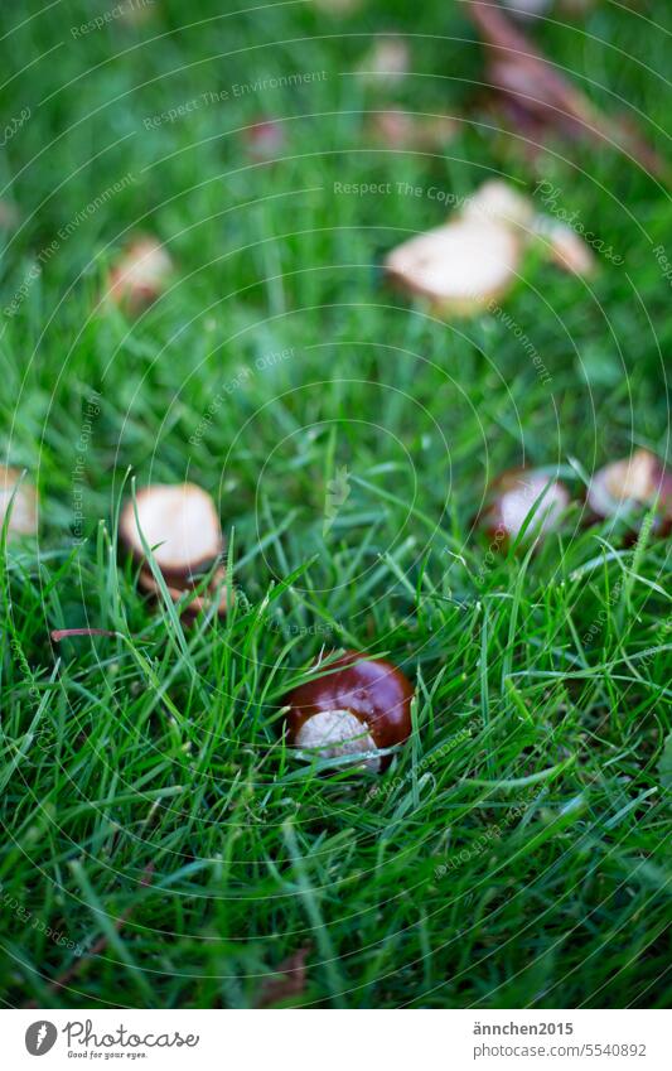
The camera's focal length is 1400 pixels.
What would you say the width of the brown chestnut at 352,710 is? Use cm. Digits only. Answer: 3.3
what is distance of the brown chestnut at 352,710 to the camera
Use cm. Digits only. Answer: 35.1
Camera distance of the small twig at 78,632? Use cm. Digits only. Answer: 36.3
